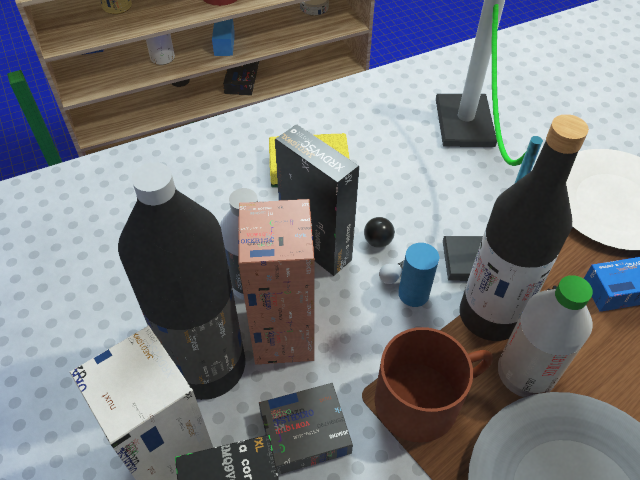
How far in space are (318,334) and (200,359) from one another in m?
0.170

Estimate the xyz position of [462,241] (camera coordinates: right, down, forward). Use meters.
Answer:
(0.183, 0.002, 0.818)

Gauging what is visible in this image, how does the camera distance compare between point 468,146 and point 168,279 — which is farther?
point 468,146

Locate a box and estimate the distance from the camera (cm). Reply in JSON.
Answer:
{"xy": [306, 428], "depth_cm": 65.6}

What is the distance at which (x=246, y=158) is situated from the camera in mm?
929

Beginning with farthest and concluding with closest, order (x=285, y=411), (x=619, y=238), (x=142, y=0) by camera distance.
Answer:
1. (x=142, y=0)
2. (x=619, y=238)
3. (x=285, y=411)

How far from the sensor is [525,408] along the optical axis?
68.0 centimetres

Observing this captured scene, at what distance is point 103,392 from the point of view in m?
0.486

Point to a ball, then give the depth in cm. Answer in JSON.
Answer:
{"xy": [379, 232], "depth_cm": 80.2}

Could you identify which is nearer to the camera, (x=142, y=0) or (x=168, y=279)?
(x=168, y=279)

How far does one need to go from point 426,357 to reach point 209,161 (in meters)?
0.429

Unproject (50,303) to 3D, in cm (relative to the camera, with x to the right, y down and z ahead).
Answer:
(-32.8, 7.7, 77.7)

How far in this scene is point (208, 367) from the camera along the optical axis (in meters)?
0.647

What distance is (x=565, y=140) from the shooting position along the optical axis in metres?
0.526

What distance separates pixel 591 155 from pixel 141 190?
689 millimetres

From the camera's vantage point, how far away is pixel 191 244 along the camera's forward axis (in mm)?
515

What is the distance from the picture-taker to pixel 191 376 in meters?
0.657

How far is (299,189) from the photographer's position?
28.86 inches

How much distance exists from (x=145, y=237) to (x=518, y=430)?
1.424 feet
